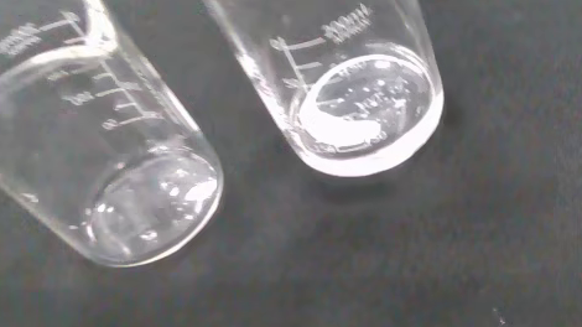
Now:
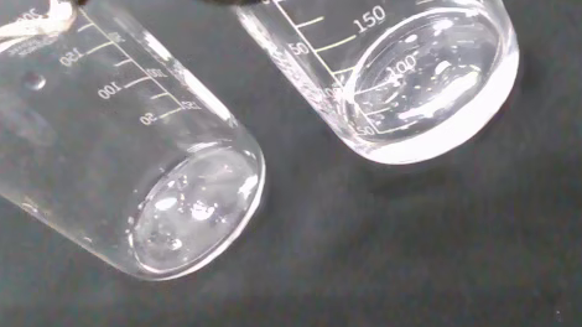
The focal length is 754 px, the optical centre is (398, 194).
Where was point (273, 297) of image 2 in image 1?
[239, 281]
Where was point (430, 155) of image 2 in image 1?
[372, 171]
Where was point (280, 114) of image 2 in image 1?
[231, 128]
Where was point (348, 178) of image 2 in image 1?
[300, 186]
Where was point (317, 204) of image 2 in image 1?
[274, 206]
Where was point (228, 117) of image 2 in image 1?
[192, 128]
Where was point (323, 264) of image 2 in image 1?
[284, 255]
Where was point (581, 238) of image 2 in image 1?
[495, 238]
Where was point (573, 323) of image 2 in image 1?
[492, 299]
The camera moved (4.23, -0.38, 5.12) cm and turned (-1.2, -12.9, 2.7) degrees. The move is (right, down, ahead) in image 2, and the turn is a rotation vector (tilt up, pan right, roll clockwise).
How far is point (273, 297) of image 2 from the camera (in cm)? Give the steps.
Match in image 1: (239, 281)
Lens distortion: small
Without the rotation = (239, 281) rotated by (1.2, 12.9, -2.7) degrees = (415, 267)
Parallax in x = 415 - 273 = 142 px
Pixels from centre = 415 - 398 = 17 px
Depth = (focal length * move right - pixels from centre * move ahead) / parallax = (754 * 4.23 - 17 * 5.12) / 142 = (3189.42 - 87.04) / 142 = 3102.38 / 142 = 21.8 cm
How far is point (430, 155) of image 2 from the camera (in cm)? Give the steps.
Match in image 1: (372, 171)
Lens distortion: small
Without the rotation = (372, 171) rotated by (1.2, 12.9, -2.7) degrees = (542, 152)
Parallax in x = 542 - 430 = 112 px
Pixels from centre = 542 - 398 = 144 px
Depth = (focal length * move right - pixels from centre * move ahead) / parallax = (754 * 4.23 - 144 * 5.12) / 112 = (3189.42 - 737.28) / 112 = 2452.14 / 112 = 21.9 cm
